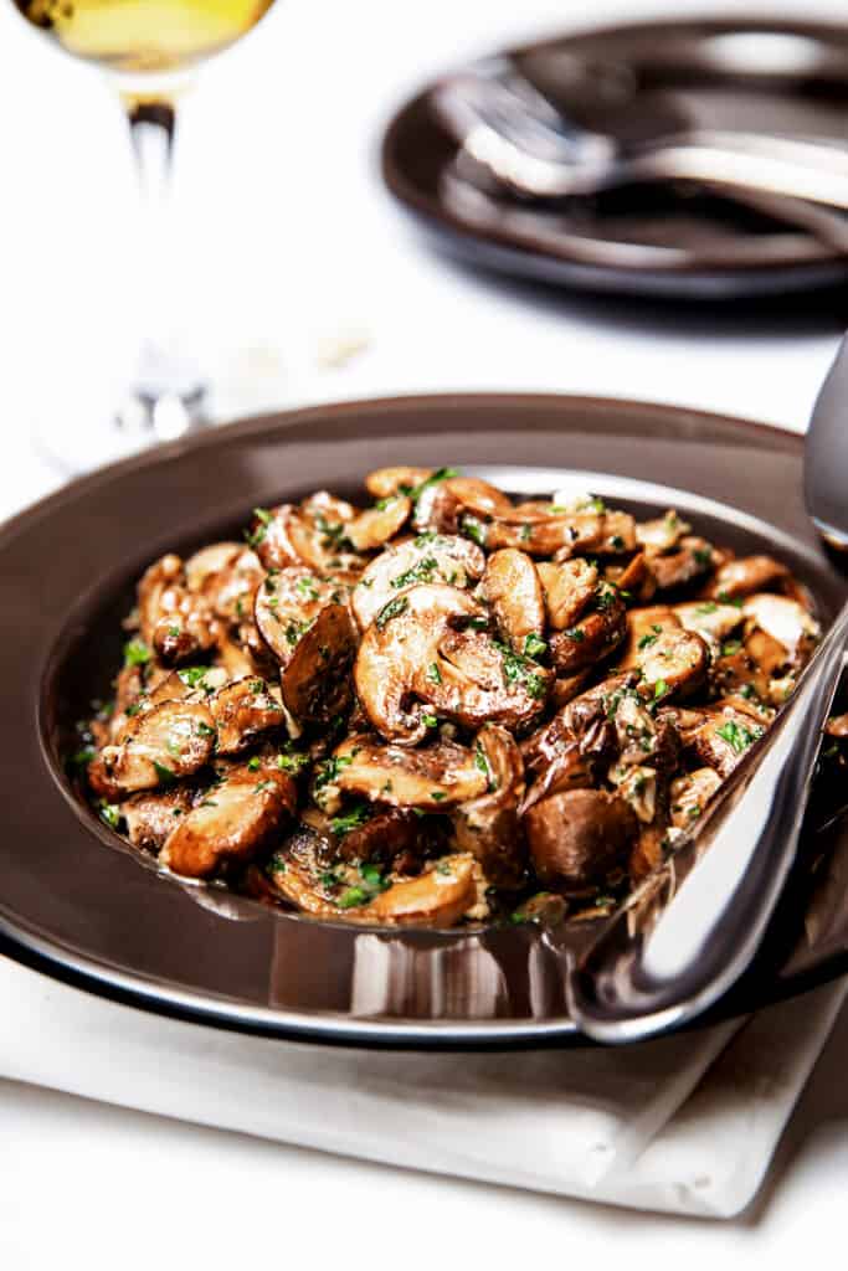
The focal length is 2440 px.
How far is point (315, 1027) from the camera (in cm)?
45.2
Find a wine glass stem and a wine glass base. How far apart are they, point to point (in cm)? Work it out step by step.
Wine glass stem: pixel (159, 356), depth ≈ 71.9 cm
Wine glass base: pixel (119, 431), depth ≈ 70.2 cm
Offset across the image ≈ 2.5 cm
Depth offset = 71.9 - 70.2 = 1.7 cm
Straight-line distance = sqrt(offset across the image^2 + depth offset^2) = sqrt(2.5^2 + 1.7^2) = 3.0 cm
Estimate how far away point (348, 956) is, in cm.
46.6
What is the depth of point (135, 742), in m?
0.513
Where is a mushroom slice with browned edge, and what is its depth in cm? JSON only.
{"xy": [440, 669], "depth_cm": 50.7}
